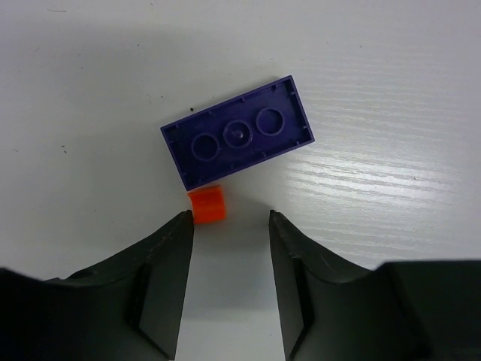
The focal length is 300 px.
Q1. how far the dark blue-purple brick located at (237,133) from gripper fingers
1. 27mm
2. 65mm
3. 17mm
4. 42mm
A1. 4.

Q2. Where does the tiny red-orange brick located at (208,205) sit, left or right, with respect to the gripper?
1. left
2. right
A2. 1.

